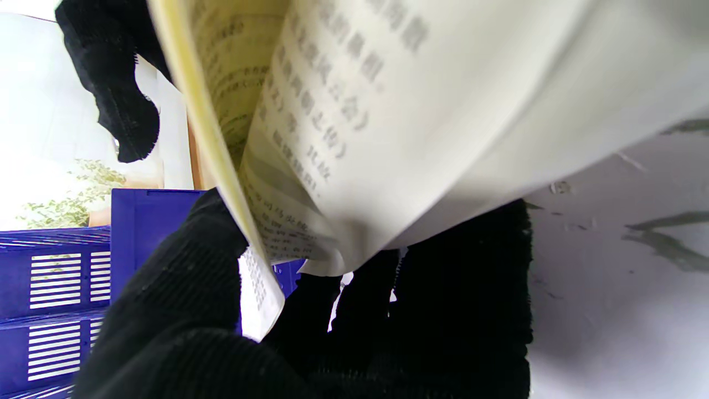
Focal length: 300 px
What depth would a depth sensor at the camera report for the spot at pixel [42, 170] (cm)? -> about 59.7cm
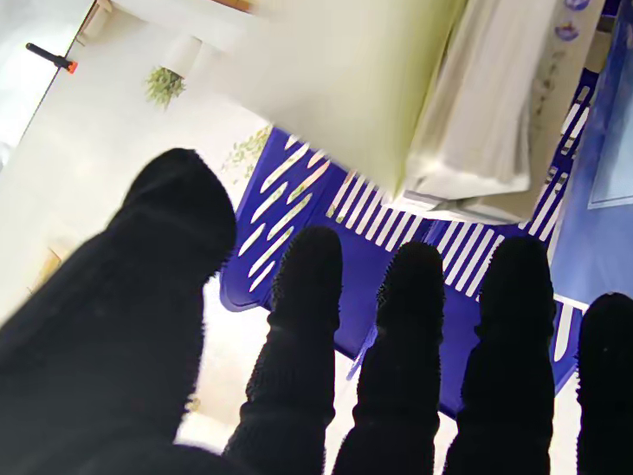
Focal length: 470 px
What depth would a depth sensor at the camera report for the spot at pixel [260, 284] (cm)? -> about 31.0cm
